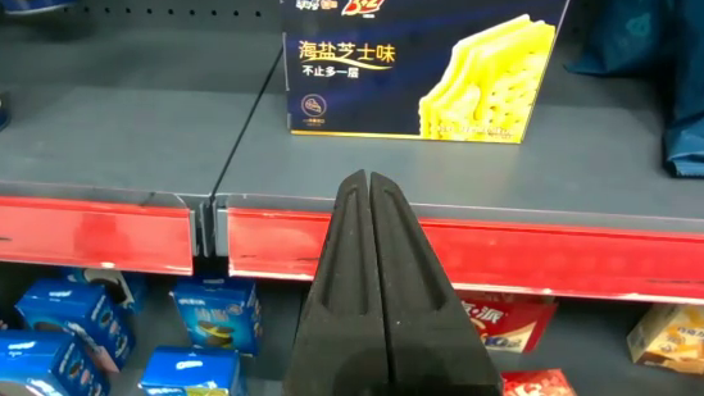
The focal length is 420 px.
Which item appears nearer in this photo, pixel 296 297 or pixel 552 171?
pixel 552 171

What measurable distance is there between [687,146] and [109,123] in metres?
0.40

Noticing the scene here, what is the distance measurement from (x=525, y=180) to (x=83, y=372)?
1.734ft

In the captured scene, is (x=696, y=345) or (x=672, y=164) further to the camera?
(x=696, y=345)

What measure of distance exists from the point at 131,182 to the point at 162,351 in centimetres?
27.8

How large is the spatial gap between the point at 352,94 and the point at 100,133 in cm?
18.3

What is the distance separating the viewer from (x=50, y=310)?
50.7 centimetres

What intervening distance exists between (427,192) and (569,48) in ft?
0.99

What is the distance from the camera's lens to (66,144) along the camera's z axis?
0.28 meters

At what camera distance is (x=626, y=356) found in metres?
0.61

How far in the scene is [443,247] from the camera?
0.805 ft

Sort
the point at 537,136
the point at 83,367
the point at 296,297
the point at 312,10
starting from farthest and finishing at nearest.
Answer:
1. the point at 296,297
2. the point at 83,367
3. the point at 537,136
4. the point at 312,10

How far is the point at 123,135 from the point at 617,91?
399 mm

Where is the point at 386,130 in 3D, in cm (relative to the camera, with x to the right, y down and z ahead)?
(2.4, -4.8, 29.6)

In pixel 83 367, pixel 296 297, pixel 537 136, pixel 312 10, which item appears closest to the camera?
pixel 312 10

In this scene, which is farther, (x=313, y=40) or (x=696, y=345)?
(x=696, y=345)

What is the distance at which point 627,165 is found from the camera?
0.909 feet

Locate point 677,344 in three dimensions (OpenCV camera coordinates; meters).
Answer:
(0.418, 0.188, 0.546)

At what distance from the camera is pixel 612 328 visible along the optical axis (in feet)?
2.12

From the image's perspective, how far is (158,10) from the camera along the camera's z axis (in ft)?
1.51

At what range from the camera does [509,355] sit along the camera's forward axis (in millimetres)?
618

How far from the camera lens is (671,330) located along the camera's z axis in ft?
1.75

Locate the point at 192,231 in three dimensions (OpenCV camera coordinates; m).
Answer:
(-0.096, 0.020, 0.250)
